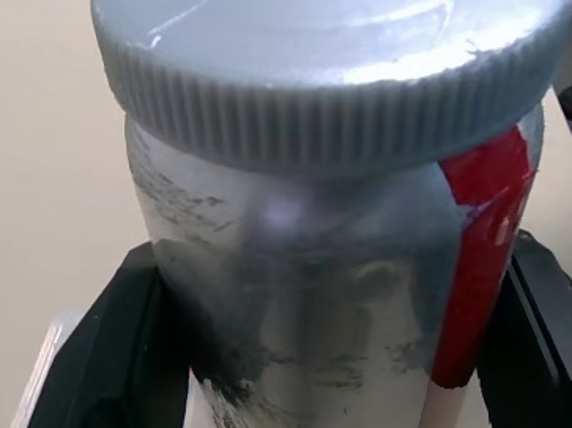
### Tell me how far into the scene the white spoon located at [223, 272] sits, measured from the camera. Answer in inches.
I can't answer that: there isn't a white spoon in the photo.

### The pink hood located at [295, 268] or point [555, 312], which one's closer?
I'd need a view that shows the pink hood, and this one doesn't.

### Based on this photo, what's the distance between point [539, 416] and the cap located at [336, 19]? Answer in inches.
Close to 2.5 inches.

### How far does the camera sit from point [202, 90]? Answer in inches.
The camera is 2.7 inches from point [202, 90].

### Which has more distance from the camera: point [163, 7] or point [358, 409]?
Point [358, 409] lies farther out.

